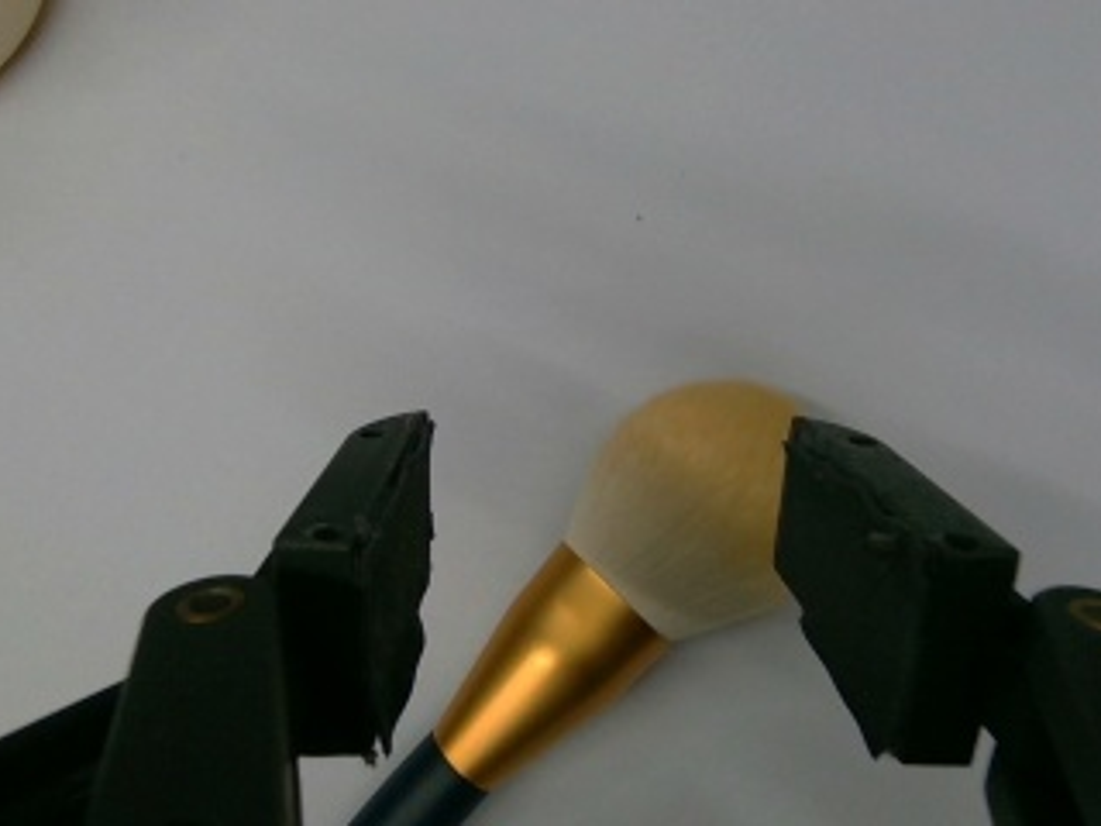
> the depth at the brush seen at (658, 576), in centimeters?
Depth: 14.0 centimeters.
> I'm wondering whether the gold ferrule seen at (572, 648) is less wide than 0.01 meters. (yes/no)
No.
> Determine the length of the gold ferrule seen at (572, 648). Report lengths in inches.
Roughly 1.9 inches at its longest.
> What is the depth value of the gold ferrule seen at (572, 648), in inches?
Somewhere near 5.7 inches.
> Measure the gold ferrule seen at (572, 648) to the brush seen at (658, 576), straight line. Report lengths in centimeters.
~2.2 centimeters
